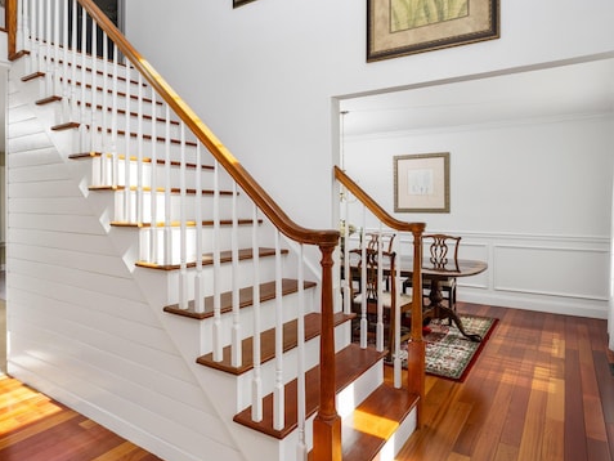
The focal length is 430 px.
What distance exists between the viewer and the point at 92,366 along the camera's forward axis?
8.08 ft

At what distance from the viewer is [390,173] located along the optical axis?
635 centimetres

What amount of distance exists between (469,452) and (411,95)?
310 cm

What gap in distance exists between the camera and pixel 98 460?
2.11 meters

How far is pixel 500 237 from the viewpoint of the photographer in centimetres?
562

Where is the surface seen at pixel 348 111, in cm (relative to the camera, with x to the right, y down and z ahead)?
(45, -133, 480)

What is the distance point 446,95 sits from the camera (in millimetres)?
4226

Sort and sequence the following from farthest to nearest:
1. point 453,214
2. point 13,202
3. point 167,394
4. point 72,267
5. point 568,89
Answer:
point 453,214 > point 568,89 > point 13,202 > point 72,267 > point 167,394

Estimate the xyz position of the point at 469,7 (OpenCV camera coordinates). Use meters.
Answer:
(0.84, -1.17, 2.28)

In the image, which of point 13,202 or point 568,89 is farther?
point 568,89

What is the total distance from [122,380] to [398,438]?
4.99ft

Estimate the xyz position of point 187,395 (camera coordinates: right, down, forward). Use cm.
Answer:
(-58, 80, 203)

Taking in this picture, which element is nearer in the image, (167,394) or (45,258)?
(167,394)

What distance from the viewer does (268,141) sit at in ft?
9.73

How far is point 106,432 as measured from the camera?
237cm

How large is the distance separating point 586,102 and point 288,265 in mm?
3720

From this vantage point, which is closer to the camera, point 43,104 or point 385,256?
point 43,104

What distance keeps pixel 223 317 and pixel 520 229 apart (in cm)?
465

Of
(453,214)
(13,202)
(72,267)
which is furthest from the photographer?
(453,214)

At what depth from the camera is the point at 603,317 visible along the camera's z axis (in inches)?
198

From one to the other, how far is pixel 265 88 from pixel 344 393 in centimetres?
205

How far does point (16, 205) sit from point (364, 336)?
2.64 metres

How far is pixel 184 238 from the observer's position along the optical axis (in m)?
1.96
